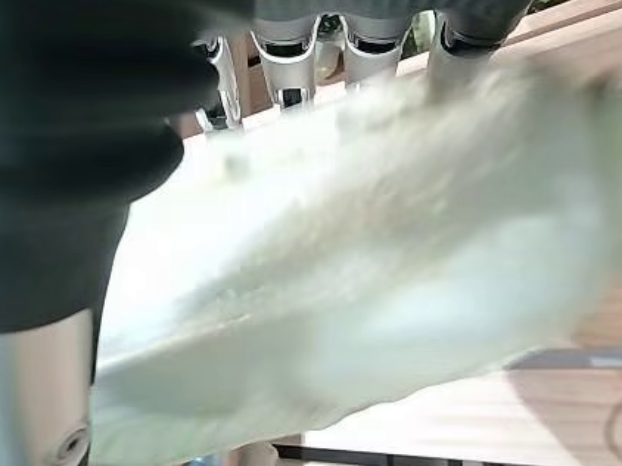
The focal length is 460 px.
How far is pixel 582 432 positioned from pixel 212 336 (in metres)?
0.334

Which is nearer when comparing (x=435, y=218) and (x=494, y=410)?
(x=435, y=218)

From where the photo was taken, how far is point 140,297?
11.2cm

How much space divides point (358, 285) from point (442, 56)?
56mm

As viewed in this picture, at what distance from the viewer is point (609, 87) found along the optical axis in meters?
0.108

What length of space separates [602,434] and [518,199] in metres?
0.307

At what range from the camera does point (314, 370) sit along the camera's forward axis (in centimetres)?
11.4

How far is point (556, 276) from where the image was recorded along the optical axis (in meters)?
0.082

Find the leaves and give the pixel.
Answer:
(373, 251)

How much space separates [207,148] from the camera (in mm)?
126

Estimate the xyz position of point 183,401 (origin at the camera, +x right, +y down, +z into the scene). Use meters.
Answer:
(-0.032, 0.042, 0.113)

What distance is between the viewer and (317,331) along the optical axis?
11.3 cm

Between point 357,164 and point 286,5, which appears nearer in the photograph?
point 286,5

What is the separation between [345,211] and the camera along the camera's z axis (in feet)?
0.377

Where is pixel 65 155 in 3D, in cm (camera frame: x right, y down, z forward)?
(-2.6, -0.8, 5.3)

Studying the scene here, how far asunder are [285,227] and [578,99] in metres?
0.072

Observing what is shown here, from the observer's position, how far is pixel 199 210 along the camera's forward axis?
121 mm

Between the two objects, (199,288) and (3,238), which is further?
(199,288)
